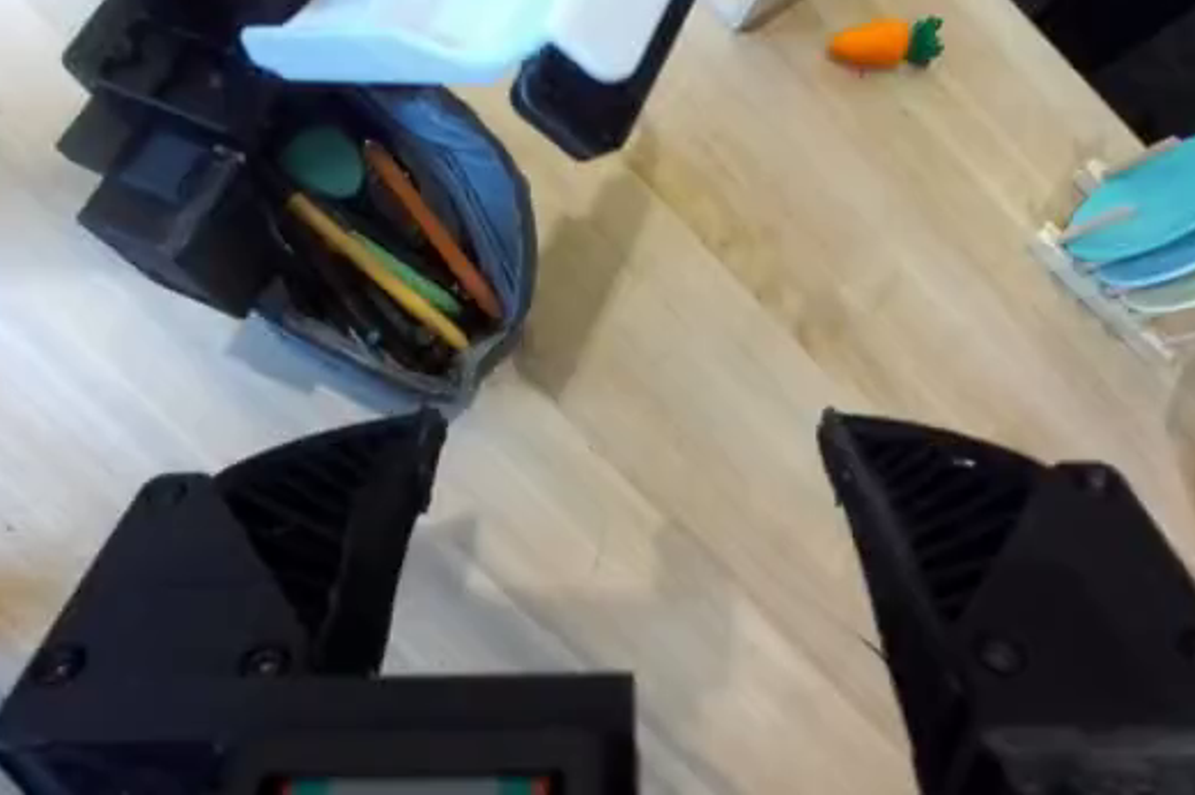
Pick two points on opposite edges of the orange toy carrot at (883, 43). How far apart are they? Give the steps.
Physical size ≈ 7.7 cm
Edge pixels: (830, 46), (940, 41)
Apparent size = sqrt((940 - 830)^2 + (46 - 41)^2) = 110 px
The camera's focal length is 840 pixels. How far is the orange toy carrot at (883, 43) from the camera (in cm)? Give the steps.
Distance = focal length * physical size / apparent size = 840 * 7.7 / 110 = 58.8 cm
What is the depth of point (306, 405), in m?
0.437
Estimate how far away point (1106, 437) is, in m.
0.569
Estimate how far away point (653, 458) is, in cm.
48.1
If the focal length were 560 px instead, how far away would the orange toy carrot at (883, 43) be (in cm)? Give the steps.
Distance = focal length * physical size / apparent size = 560 * 7.7 / 110 = 39.2 cm
